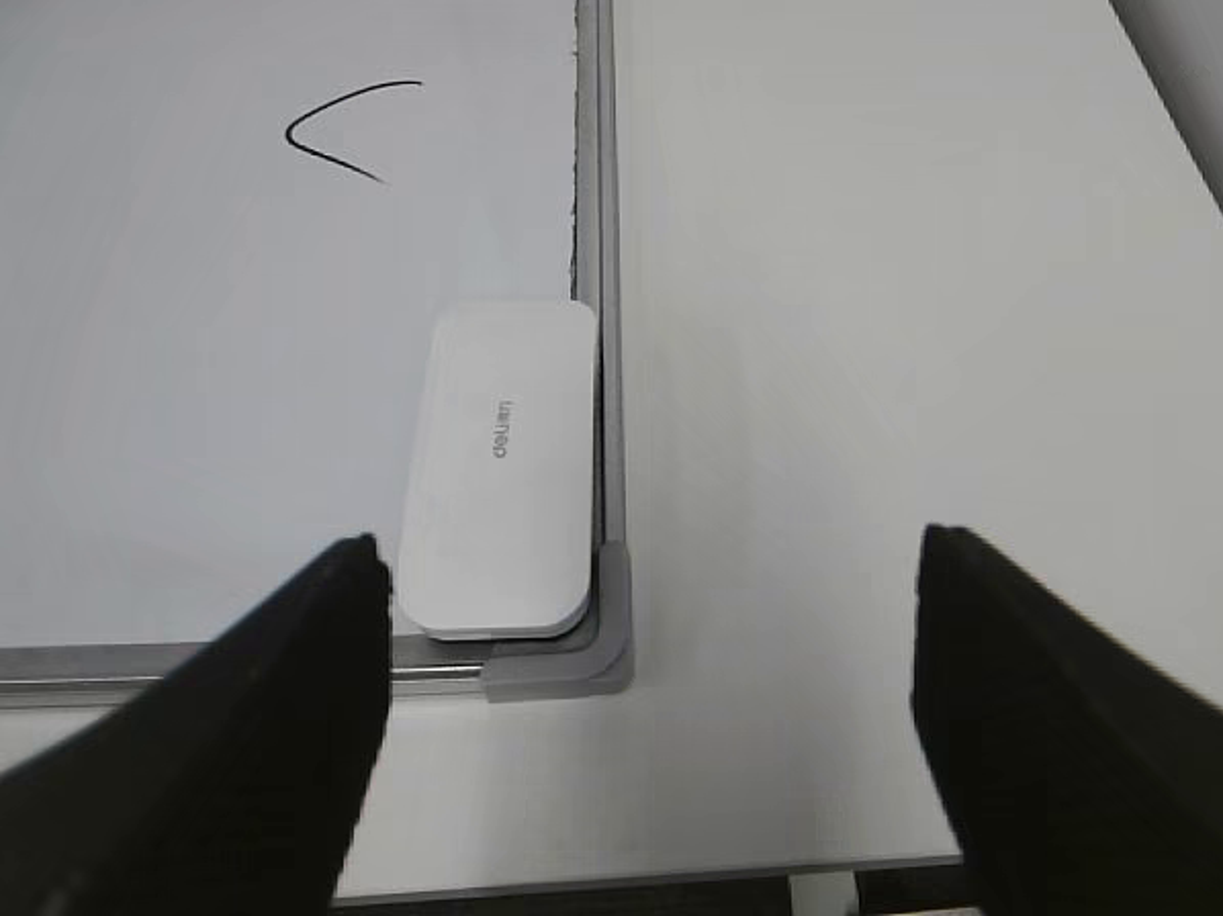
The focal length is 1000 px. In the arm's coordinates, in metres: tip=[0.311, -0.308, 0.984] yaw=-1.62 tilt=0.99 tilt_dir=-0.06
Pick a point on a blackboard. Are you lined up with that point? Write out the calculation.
Blackboard: pixel (203, 346)
Spot straight below the gripper: (627, 853)
Gap right in the picture ≈ -0.166 m
Gap up in the picture ≈ 0.186 m
Picture right, in the arm's axes = (cos(yaw), sin(yaw)) = (cos(-1.62), sin(-1.62)) = (-0.049, -0.999)
Picture up, in the arm's axes = (-sin(yaw), cos(yaw)) = (0.999, -0.049)
Move = gap right × picture right + gap up × picture up = -0.166 × (-0.049, -0.999) + 0.186 × (0.999, -0.049) = (0.194, 0.157) m
Target = tip + move = (0.311, -0.308) + (0.194, 0.157) = (0.505, -0.151) m
Distance to move = √(0.194² + 0.157²) = 0.250 m
Lined up (within 0.02 m)? 0.250 ≥ 0.02, so no
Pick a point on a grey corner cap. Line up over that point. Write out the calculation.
Grey corner cap: pixel (581, 643)
Spot straight below the gripper: (627, 853)
Gap right in the picture ≈ -0.015 m
Gap up in the picture ≈ 0.058 m
Picture right, in the arm's axes = (cos(yaw), sin(yaw)) = (cos(-1.62), sin(-1.62)) = (-0.049, -0.999)
Picture up, in the arm's axes = (-sin(yaw), cos(yaw)) = (0.999, -0.049)
Move = gap right × picture right + gap up × picture up = -0.015 × (-0.049, -0.999) + 0.058 × (0.999, -0.049) = (0.059, 0.012) m
Target = tip + move = (0.311, -0.308) + (0.059, 0.012) = (0.370, -0.296) m
Distance to move = √(0.059² + 0.012²) = 0.060 m
Lined up before moving (within 0.02 m)? 0.060 ≥ 0.02, so no
